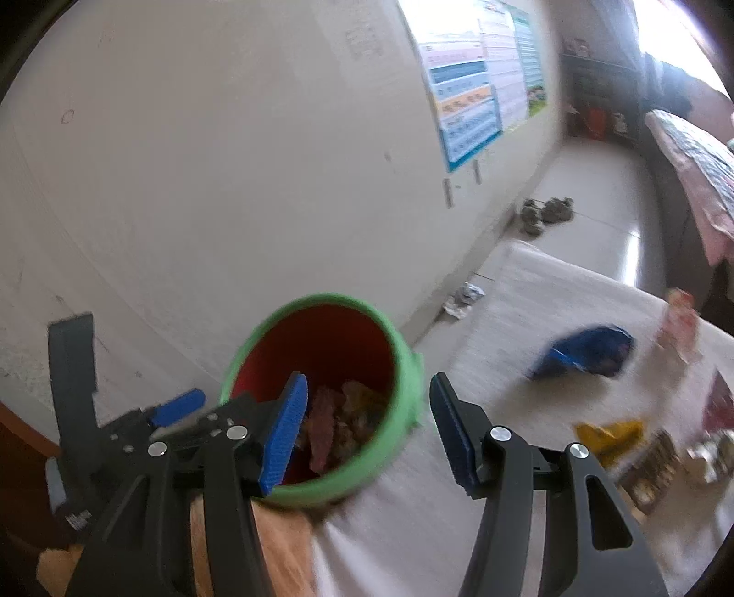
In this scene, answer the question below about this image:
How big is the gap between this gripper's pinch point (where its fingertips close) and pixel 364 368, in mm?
292

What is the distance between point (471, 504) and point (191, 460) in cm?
21.7

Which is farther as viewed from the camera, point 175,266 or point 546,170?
point 546,170

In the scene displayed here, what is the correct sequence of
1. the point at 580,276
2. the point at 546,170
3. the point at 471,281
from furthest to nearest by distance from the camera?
the point at 546,170
the point at 471,281
the point at 580,276

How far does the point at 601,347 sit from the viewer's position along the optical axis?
0.634 ft

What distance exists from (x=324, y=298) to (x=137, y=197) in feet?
0.953

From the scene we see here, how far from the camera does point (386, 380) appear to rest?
395 mm

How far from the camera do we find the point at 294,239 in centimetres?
44.6

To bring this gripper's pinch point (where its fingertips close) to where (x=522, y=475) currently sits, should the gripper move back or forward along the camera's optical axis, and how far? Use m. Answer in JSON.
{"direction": "back", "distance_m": 0.074}

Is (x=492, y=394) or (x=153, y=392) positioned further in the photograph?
(x=153, y=392)

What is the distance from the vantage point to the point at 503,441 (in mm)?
68

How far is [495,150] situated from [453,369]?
2.834 feet

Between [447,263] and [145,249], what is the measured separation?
29.73 inches

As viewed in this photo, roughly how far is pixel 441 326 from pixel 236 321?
23.62 inches

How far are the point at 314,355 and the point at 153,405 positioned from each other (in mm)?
306

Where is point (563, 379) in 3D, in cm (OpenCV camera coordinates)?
(18.9, 6.8, 21.9)

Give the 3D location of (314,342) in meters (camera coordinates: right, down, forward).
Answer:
(-0.075, 0.047, 0.397)

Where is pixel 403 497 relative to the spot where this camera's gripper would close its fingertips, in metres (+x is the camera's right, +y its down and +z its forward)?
(0.030, 0.126, 0.074)

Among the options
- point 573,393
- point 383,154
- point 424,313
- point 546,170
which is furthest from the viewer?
point 546,170

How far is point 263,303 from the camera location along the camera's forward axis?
450 millimetres

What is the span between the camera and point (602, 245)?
802mm

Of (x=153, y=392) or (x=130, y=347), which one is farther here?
(x=153, y=392)

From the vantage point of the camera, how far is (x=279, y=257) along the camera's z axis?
1.446ft

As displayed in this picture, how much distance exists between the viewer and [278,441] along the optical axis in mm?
77

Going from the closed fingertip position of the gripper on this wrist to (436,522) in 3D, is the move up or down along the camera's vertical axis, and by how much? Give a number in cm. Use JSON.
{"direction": "down", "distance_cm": 14.1}

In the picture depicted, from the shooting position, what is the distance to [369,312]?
0.305m

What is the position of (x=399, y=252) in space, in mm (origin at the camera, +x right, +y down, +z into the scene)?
(75, -130, 643)
